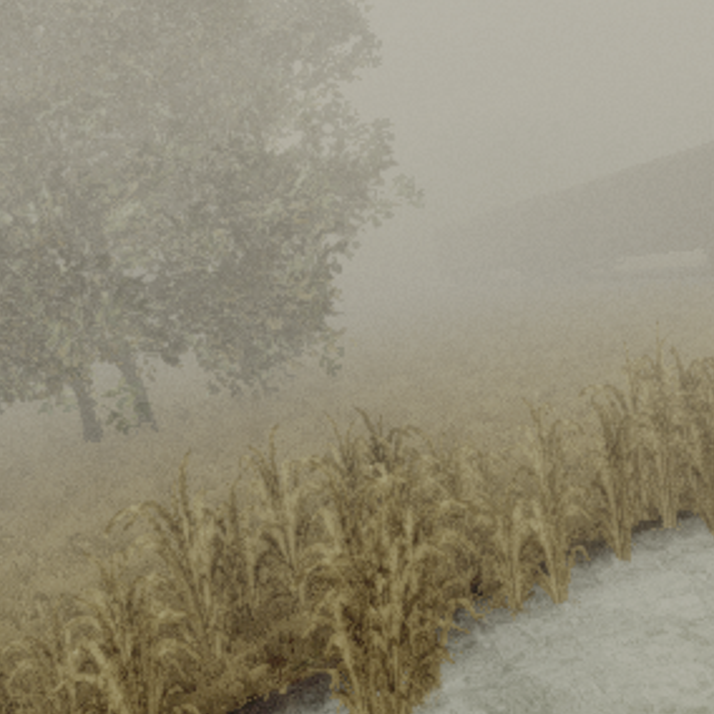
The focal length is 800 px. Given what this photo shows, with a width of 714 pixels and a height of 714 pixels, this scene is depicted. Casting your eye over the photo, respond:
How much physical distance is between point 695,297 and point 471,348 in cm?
819

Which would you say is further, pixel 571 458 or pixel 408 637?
pixel 571 458

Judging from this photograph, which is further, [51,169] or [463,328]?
[463,328]

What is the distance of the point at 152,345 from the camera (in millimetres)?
18039

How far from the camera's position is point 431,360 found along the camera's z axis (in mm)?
22569

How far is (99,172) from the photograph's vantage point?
1634 cm

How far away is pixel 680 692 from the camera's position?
239 inches

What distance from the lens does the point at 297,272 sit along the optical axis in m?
16.9

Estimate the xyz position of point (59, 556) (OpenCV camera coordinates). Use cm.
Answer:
(-376, 258, 1070)

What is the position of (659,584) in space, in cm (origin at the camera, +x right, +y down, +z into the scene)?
(302, 225, 765)

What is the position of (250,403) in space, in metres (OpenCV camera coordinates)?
(-2.61, 1.19, 20.80)

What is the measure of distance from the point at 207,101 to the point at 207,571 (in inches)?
507

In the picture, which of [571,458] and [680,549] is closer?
[680,549]

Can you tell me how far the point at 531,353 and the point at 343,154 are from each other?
7255 millimetres

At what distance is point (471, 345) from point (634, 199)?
13.5 meters

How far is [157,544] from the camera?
7195 millimetres

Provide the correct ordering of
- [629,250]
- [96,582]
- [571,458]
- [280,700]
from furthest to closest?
[629,250] → [571,458] → [96,582] → [280,700]

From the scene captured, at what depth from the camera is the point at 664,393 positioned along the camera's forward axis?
9382 millimetres

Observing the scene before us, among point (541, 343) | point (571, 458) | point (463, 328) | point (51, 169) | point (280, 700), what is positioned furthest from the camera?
point (463, 328)

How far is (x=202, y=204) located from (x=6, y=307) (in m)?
4.11

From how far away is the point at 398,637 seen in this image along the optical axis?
236 inches

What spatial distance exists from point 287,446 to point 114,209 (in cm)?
585
